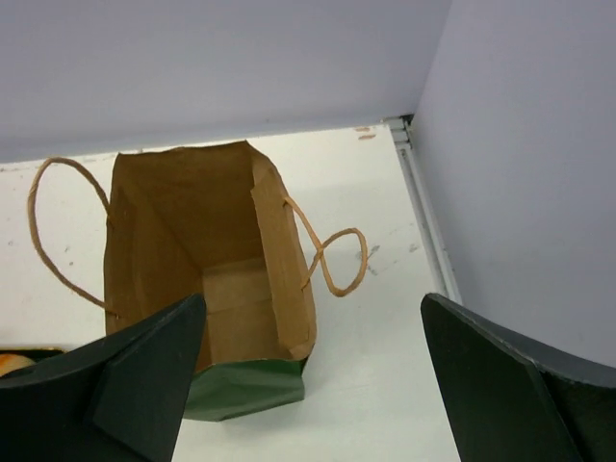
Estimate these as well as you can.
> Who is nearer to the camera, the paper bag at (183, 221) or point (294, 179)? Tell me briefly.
the paper bag at (183, 221)
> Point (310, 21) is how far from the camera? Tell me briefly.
It's about 20.4 inches away.
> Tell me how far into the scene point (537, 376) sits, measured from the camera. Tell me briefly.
That's 2.9 inches.
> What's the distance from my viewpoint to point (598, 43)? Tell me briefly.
12.1 inches.
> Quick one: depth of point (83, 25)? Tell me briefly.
Depth: 19.0 inches.
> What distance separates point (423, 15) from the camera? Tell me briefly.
The camera is 20.9 inches from point (423, 15).
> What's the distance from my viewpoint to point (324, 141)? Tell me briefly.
Roughly 26.1 inches.
